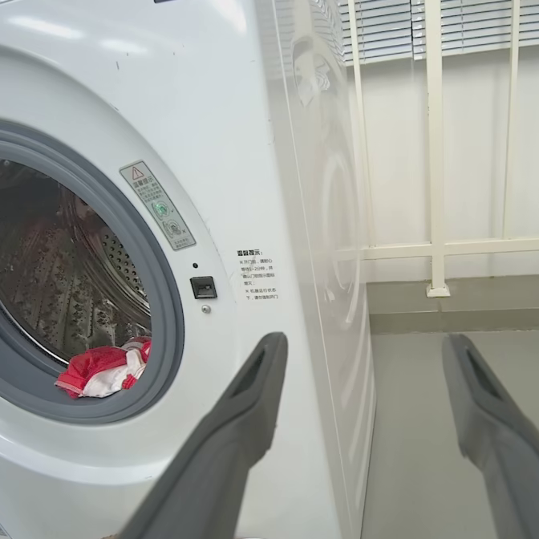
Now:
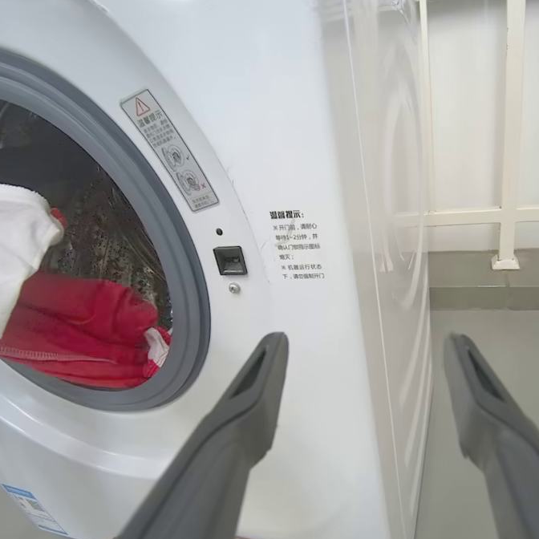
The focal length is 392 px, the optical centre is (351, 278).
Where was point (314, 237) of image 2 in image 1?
[270, 268]
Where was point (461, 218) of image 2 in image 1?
[398, 251]
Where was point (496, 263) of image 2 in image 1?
[430, 291]
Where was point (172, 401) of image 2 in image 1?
[144, 412]
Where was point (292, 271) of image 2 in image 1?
[253, 293]
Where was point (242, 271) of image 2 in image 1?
[213, 295]
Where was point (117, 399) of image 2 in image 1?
[93, 413]
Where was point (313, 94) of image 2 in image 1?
[268, 171]
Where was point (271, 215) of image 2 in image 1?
[238, 253]
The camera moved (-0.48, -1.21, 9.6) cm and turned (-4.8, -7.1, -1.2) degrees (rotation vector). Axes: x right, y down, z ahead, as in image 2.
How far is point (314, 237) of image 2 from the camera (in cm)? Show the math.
In image 1: (270, 268)
Lens distortion: small
Without the rotation = (270, 268) rotated by (4.8, 7.1, 1.2) degrees = (320, 234)
Parallax in x = 320 - 314 = 6 px, too small to triangulate
Estimated depth: about 23.9 cm
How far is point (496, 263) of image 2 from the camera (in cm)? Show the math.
In image 1: (430, 291)
Lens distortion: small
Without the rotation = (430, 291) rotated by (4.8, 7.1, 1.2) degrees = (482, 260)
Parallax in x = 482 - 496 = -14 px
Pixels from centre = 482 - 351 = 131 px
Depth = (focal length * move right - pixels from centre * move ahead) / parallax = (392 * (-0.48) - 131 * 9.6) / (-14) = (-188.16 - 1257.6) / (-14) = -1445.76 / (-14) = 103.3 cm
